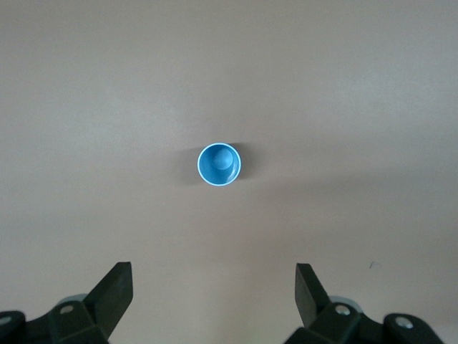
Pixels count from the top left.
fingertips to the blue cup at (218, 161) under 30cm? No
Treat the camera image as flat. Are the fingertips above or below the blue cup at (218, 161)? Below
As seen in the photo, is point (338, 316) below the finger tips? Yes
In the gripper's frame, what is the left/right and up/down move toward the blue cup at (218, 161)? Left by 1.7cm / up by 5.3cm
